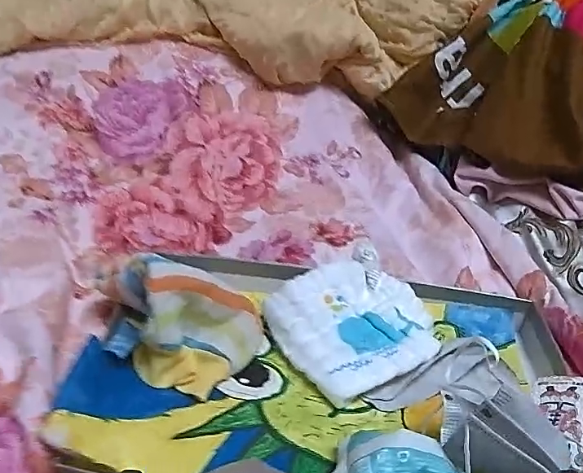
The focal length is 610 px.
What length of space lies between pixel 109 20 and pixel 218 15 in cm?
14.0

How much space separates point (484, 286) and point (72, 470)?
0.425 m

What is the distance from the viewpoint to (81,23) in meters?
0.700

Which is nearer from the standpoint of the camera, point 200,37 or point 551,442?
point 551,442

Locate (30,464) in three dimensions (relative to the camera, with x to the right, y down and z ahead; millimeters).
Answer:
(-160, 130, 325)

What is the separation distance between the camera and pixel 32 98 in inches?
25.73

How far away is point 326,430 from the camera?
41.3 cm

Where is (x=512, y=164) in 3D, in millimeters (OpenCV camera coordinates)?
(250, -87, 665)

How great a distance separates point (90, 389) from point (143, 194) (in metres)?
0.297

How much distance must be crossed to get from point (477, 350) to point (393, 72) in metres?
0.436

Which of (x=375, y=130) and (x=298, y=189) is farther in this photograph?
(x=375, y=130)

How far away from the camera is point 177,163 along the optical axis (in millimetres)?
674

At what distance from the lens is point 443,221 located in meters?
0.661

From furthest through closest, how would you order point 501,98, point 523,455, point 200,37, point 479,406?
point 200,37 → point 501,98 → point 479,406 → point 523,455

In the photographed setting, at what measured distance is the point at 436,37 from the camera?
0.784 m

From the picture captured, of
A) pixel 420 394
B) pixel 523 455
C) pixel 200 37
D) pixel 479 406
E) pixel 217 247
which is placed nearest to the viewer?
pixel 523 455

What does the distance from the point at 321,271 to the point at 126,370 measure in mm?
178

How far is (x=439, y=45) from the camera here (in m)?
0.791

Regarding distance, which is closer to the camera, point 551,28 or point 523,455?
point 523,455

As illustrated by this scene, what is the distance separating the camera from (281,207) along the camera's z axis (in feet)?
2.204

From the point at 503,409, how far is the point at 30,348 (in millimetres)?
322

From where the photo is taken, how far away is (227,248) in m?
0.626

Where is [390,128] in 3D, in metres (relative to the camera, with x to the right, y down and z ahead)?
(0.129, -0.146, 0.798)
